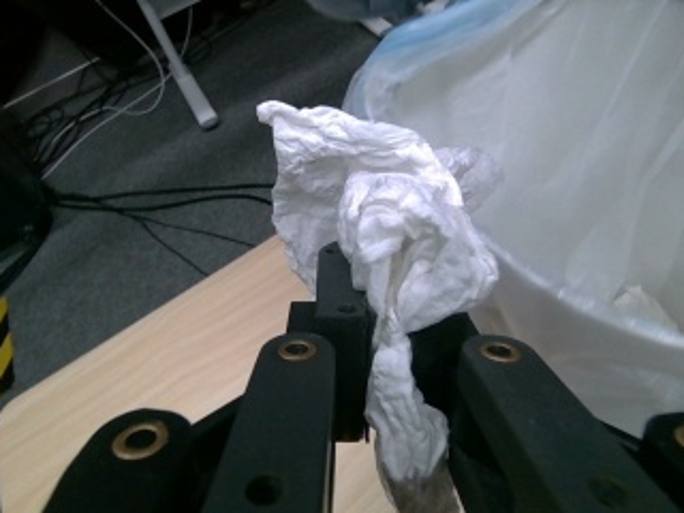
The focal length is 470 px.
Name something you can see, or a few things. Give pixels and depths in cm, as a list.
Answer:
- liner (627, 169): 27.8 cm
- crumpled white tissue (381, 229): 8.8 cm

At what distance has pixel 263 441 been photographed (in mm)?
55

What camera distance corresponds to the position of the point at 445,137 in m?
0.242

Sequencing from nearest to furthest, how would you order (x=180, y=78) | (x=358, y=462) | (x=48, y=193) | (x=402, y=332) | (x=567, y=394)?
(x=567, y=394)
(x=402, y=332)
(x=358, y=462)
(x=48, y=193)
(x=180, y=78)

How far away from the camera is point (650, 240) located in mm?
295

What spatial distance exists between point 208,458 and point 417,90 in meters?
0.200

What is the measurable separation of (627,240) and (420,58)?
189mm

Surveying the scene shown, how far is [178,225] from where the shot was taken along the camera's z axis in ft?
4.540

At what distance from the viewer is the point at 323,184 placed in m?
0.111

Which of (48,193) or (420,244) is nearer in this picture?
(420,244)

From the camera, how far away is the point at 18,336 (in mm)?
1261

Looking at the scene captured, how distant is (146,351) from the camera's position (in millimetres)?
444

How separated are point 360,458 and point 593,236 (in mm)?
229

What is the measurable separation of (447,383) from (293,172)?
2.28 inches

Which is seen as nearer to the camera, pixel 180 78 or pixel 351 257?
pixel 351 257

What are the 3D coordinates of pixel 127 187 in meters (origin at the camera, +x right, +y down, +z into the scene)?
(-0.719, -0.232, 1.531)

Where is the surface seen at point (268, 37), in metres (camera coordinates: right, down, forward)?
(-0.303, -0.896, 1.885)

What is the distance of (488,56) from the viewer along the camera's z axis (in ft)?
0.764
